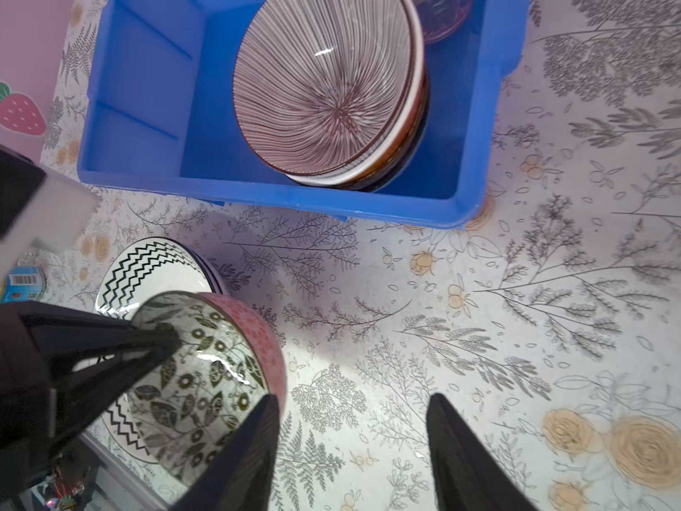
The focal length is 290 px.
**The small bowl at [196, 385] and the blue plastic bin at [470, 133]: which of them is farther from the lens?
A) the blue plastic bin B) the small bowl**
B

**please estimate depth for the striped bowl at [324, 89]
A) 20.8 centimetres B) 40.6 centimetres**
A

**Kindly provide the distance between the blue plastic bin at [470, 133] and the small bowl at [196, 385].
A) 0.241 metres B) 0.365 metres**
A

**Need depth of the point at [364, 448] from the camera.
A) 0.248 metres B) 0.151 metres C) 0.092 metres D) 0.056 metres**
A

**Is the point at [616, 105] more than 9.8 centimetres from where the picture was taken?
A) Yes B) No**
A

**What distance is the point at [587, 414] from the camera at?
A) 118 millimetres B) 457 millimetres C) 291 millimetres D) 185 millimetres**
D

